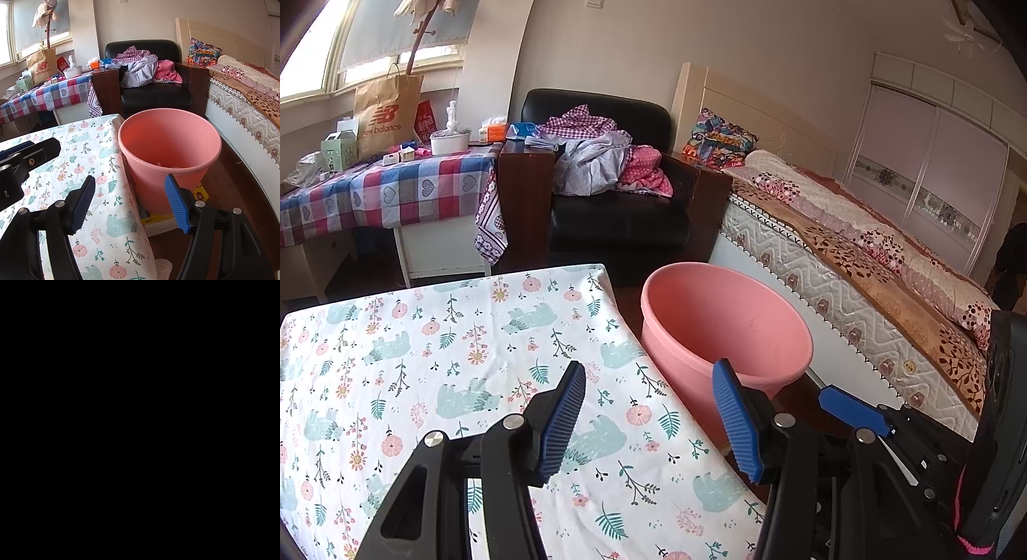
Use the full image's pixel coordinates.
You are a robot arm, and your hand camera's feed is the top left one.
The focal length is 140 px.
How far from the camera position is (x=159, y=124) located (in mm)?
376

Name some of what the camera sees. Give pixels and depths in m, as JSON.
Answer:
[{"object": "dark wooden floor", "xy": [240, 195], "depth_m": 0.625}, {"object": "round pink plastic bucket", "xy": [170, 150], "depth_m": 0.418}]

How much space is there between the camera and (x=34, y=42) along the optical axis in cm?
102.8

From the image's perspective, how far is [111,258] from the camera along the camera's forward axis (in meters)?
0.124

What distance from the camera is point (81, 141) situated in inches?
13.30

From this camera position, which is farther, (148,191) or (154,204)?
(154,204)

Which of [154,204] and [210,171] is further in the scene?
[210,171]

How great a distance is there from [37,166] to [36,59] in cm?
152.3

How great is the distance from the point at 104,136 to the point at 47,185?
0.189 m

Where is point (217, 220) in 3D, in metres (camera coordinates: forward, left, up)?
(0.062, -0.048, -0.047)

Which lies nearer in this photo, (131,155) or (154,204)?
(131,155)

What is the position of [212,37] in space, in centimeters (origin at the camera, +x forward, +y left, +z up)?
(114.4, -91.6, 125.1)

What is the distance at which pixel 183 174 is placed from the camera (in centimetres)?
19.9

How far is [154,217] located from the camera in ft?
1.203

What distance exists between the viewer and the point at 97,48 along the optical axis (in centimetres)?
119.6

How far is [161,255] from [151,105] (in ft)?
3.082

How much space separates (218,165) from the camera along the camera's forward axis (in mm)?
832

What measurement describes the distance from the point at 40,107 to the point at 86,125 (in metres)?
0.871
